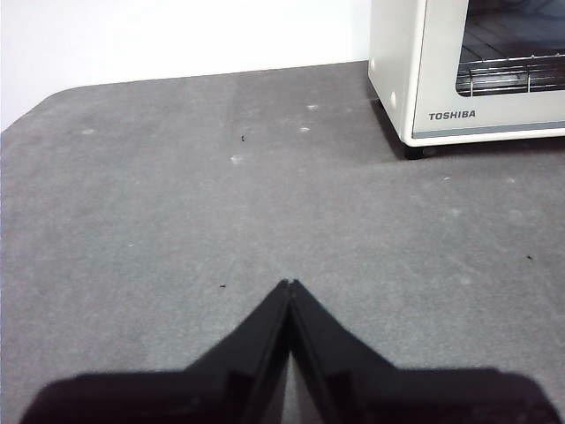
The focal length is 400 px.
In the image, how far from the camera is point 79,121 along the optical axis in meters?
0.559

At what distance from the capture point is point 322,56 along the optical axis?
2.268 ft

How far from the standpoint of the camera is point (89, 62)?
665mm

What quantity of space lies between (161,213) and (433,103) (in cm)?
26.0

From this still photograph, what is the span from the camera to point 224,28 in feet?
2.150

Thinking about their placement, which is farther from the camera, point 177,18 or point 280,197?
point 177,18

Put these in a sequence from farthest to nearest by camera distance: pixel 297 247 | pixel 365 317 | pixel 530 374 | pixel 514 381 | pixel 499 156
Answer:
pixel 499 156 > pixel 297 247 > pixel 365 317 > pixel 530 374 > pixel 514 381

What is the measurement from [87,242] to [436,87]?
321mm

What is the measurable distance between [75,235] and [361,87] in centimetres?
43.2

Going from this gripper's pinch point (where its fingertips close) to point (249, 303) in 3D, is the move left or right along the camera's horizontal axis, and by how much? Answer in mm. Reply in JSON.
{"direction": "left", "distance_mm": 27}

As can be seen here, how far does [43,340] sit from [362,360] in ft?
0.819

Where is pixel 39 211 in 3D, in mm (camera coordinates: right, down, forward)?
(-235, -1, 379)

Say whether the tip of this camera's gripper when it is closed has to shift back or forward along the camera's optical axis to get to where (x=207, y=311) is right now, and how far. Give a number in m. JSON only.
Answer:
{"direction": "forward", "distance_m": 0.141}

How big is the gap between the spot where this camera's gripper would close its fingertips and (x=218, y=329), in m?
0.144

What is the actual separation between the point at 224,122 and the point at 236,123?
0.051ft

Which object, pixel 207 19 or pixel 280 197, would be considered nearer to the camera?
pixel 280 197

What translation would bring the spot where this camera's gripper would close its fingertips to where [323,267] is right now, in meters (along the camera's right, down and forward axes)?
(0.024, 0.010, 0.167)

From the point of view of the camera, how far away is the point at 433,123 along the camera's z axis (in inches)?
14.35

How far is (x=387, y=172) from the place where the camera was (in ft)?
1.275

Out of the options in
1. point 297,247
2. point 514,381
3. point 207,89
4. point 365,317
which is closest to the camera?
point 514,381

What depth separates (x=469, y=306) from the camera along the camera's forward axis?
252 mm

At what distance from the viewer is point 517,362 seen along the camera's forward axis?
0.219 m

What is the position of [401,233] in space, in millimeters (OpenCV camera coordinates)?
(88, 16, 314)

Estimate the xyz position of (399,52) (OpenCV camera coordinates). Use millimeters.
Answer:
(101, -147, 370)

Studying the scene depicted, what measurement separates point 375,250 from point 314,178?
0.116 m

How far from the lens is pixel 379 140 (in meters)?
0.447

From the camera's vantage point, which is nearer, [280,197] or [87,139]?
[280,197]
